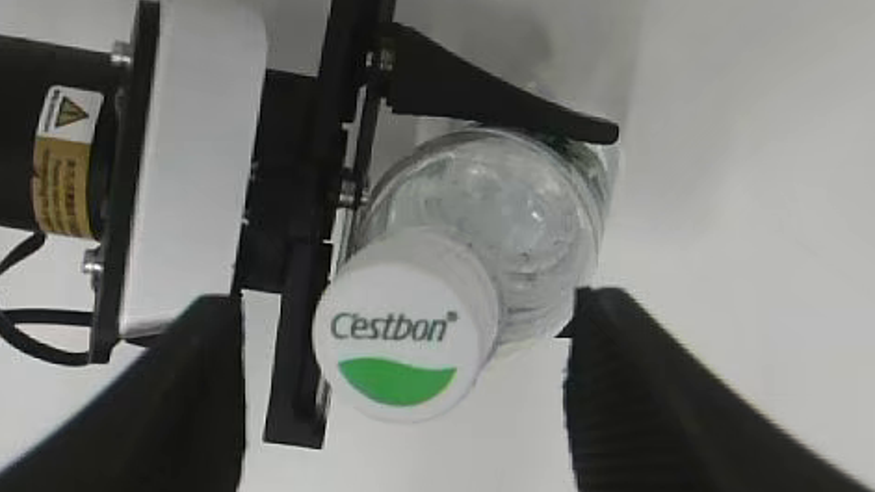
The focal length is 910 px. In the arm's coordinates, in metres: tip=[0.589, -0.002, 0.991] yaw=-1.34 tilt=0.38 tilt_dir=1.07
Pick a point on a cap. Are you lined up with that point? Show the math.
Cap: pixel (398, 349)
Going straight down, the gripper lands at: (484, 253)
Gap right in the image ~ -0.013 m
Gap up in the image ~ -0.016 m
Image right, in the arm's axes = (cos(yaw), sin(yaw)) = (cos(-1.34), sin(-1.34)) = (0.229, -0.973)
Image up, in the arm's axes = (-sin(yaw), cos(yaw)) = (0.973, 0.229)
Move = gap right * image right + gap up * image up = -0.013 * (0.229, -0.973) + (-0.016) * (0.973, 0.229) = (-0.019, 0.009) m
Target = tip + move = (0.589, -0.002) + (-0.019, 0.009) = (0.570, 0.007) m
Distance to move = sqrt((-0.019)**2 + 0.009**2) = 0.021 m
Lined up (within 0.02 m)? 0.021 >= 0.02, so no
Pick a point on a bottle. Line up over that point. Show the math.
Bottle: pixel (496, 210)
Going straight down, the gripper lands at: (484, 253)
Gap right in the image ~ -0.007 m
Gap up in the image ~ -0.004 m
Image right, in the arm's axes = (cos(yaw), sin(yaw)) = (cos(-1.34), sin(-1.34)) = (0.229, -0.973)
Image up, in the arm's axes = (-sin(yaw), cos(yaw)) = (0.973, 0.229)
Move = gap right * image right + gap up * image up = -0.007 * (0.229, -0.973) + (-0.004) * (0.973, 0.229) = (-0.005, 0.006) m
Target = tip + move = (0.589, -0.002) + (-0.005, 0.006) = (0.584, 0.004) m
Distance to move = sqrt((-0.005)**2 + 0.006**2) = 0.008 m
Lined up to begin with (within 0.02 m)? 0.008 < 0.02, so yes
